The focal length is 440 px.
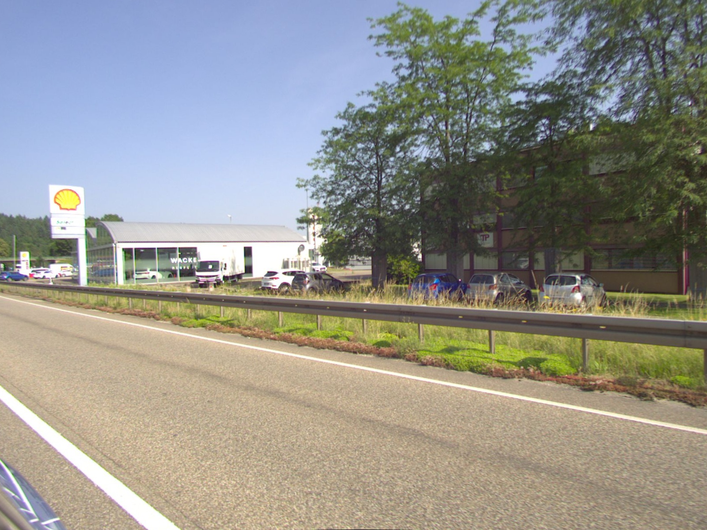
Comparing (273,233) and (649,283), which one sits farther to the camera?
(273,233)

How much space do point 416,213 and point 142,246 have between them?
29.3 m

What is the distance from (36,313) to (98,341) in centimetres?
961

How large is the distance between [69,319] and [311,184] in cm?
1730

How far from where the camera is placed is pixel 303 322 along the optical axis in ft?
35.3

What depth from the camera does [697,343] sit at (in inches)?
185

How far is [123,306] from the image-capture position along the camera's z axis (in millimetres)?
17825

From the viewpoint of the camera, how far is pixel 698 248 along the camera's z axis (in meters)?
18.0

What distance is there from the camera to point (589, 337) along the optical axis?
18.1 feet

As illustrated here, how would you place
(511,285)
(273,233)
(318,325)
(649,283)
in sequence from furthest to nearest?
(273,233), (649,283), (511,285), (318,325)

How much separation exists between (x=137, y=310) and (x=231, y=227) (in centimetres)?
3825

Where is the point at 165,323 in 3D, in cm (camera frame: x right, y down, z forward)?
(-547, 166, 1300)

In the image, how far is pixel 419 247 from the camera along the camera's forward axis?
24.6m

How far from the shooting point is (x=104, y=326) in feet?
41.1

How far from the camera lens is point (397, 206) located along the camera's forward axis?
2646 cm

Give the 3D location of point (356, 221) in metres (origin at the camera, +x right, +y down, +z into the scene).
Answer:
(0.23, -2.63, 27.72)

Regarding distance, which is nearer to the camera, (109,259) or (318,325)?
(318,325)

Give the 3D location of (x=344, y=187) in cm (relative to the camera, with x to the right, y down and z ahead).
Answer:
(-69, -586, 3411)

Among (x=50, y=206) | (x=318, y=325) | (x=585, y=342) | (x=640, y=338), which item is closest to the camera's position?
(x=640, y=338)

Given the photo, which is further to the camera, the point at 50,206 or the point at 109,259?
the point at 109,259

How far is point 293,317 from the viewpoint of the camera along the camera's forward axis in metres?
11.4

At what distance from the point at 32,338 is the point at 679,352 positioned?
41.2ft

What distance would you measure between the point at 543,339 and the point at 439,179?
18.7m
